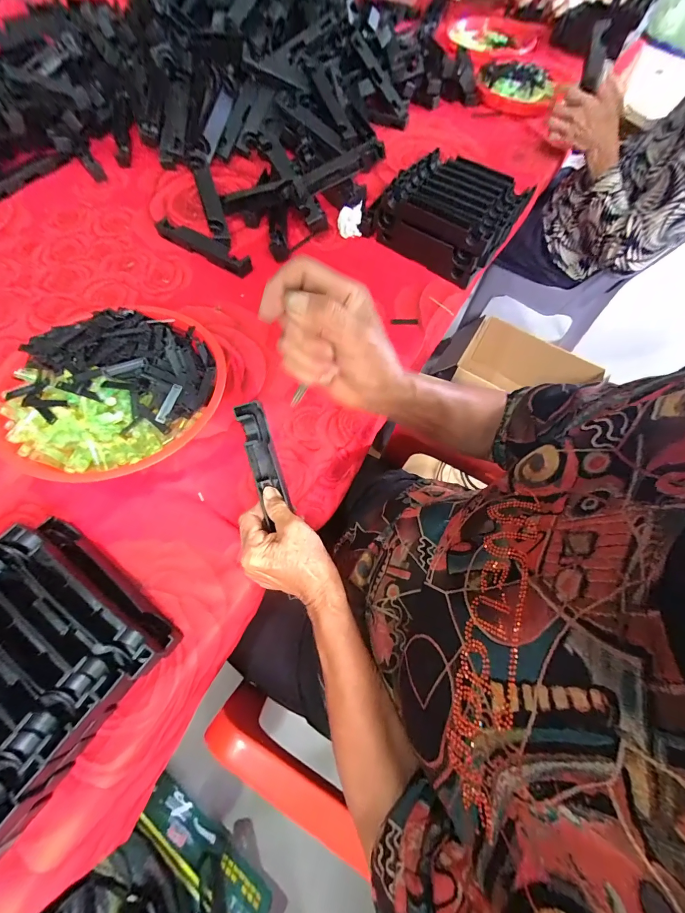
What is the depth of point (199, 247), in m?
0.588
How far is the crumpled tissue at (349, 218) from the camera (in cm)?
63.1
